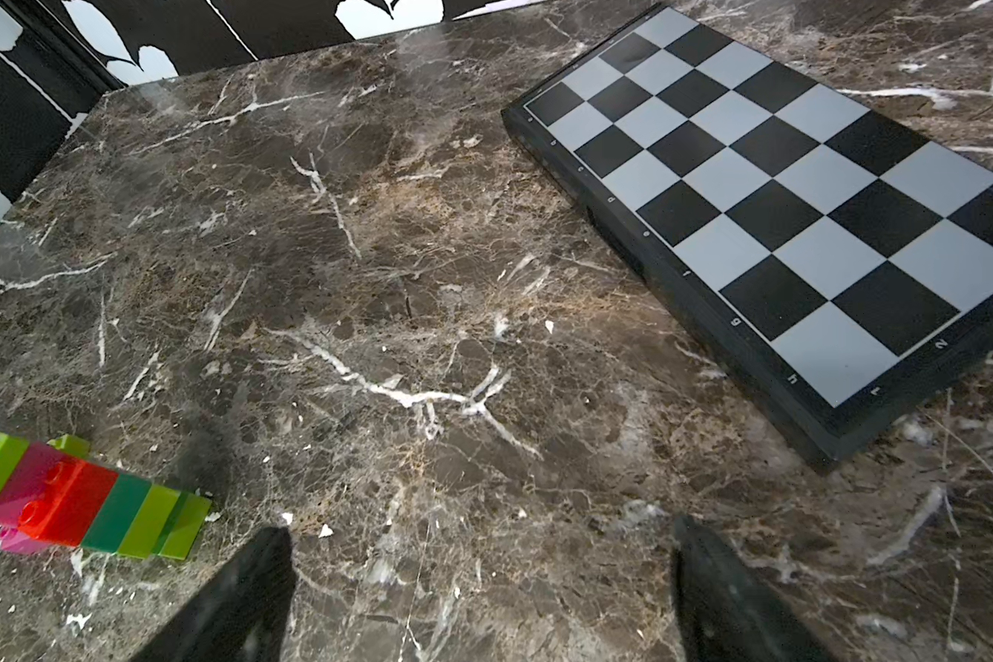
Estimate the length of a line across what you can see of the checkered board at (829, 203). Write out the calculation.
Real size ≈ 27.8 cm
Opposite edges: (650, 10), (974, 359)
Apparent size = sqrt((974 - 650)^2 + (359 - 10)^2) = 476 px
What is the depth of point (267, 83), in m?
0.59
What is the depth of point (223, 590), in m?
0.07
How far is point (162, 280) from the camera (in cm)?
45.1
